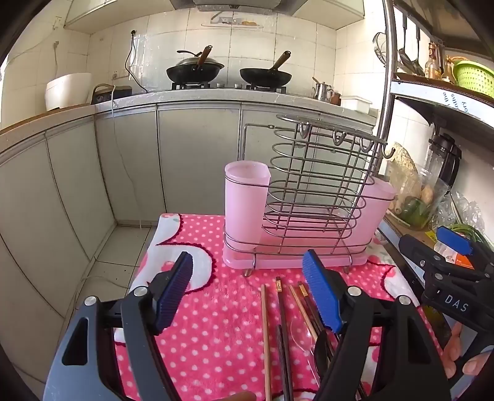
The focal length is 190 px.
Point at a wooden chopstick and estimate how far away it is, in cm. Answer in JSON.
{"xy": [263, 287], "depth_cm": 27.2}
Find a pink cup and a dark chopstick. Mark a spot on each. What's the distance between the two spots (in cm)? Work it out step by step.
Pink cup: at (244, 201), depth ≈ 24.5 cm
Dark chopstick: at (280, 287), depth ≈ 27.3 cm
Difference in the image plane ≈ 14.5 cm
Depth difference = 27.3 - 24.5 = 2.8 cm
Straight-line distance = sqrt(difference in the image plane^2 + depth difference^2) = sqrt(14.5^2 + 2.8^2) = 14.8 cm
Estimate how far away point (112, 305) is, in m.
0.062
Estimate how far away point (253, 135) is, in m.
0.847
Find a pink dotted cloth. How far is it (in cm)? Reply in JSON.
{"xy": [211, 350], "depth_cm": 18.1}
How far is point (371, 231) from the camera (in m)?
0.274
